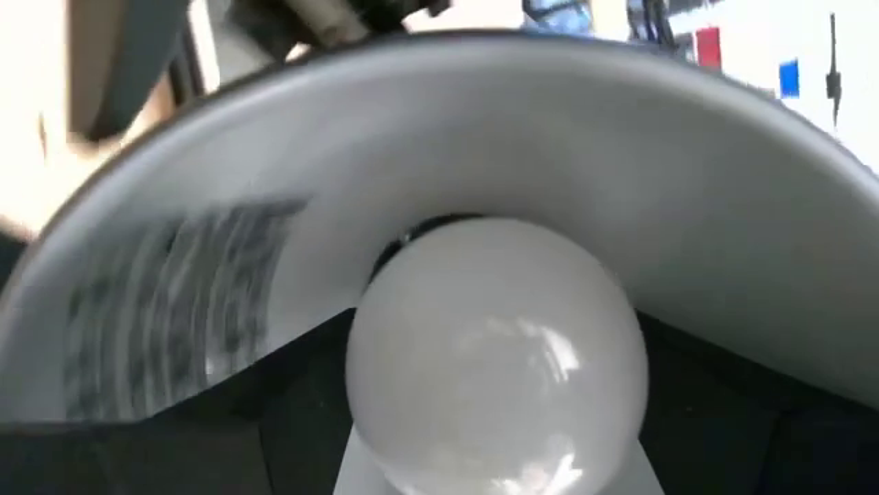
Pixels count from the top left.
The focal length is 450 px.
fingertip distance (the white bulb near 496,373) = 1.3 inches
